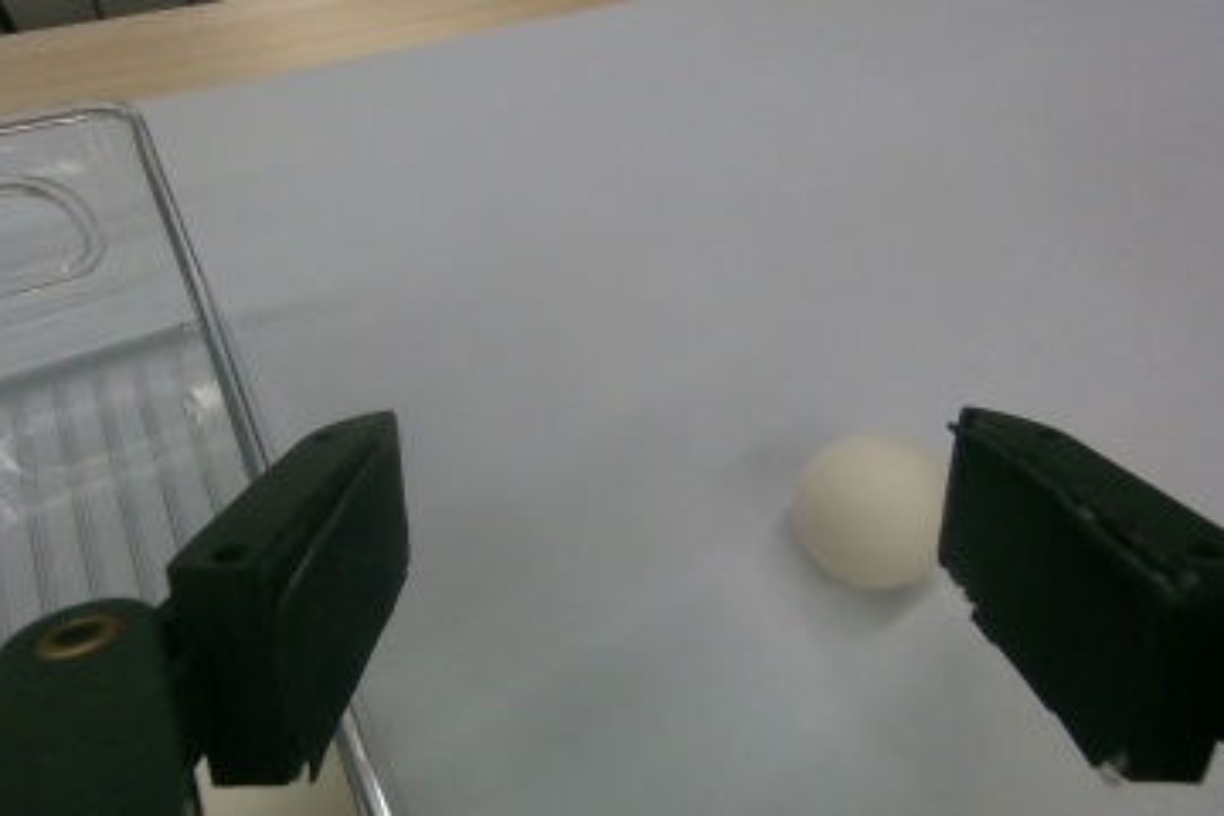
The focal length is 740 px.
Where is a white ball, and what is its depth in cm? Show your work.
Position in the image: (875, 484)
Edges: (868, 436), (868, 586)
Size in pixels = 586 − 436 = 150 px
Actual size ≈ 3.7 cm
Depth = focal length × actual size / size in pixels = 740 × 3.7 / 150 = 18.3 cm
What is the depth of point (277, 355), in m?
0.223
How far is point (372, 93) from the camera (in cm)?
29.5
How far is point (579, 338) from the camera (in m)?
0.239
